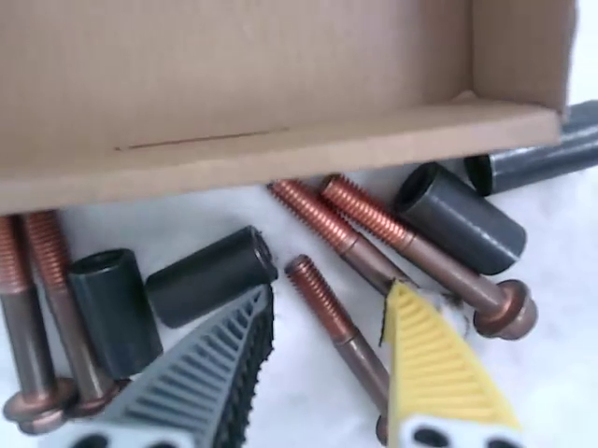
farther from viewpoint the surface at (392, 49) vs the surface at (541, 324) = the surface at (541, 324)
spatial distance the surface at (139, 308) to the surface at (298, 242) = 5.0 centimeters
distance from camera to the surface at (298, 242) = 12.5 centimeters
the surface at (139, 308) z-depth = 12.4 centimeters
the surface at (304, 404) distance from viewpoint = 14.7 centimeters
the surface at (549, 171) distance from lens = 11.1 centimeters
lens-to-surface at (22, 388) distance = 13.0 centimeters
